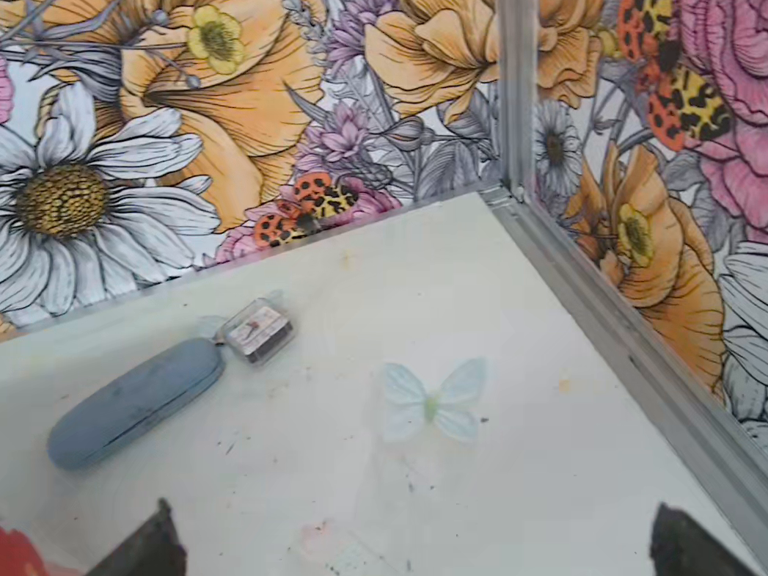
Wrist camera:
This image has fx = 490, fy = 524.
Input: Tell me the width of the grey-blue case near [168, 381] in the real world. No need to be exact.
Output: 57 millimetres
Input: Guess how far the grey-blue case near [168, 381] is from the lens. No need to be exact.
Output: 470 millimetres
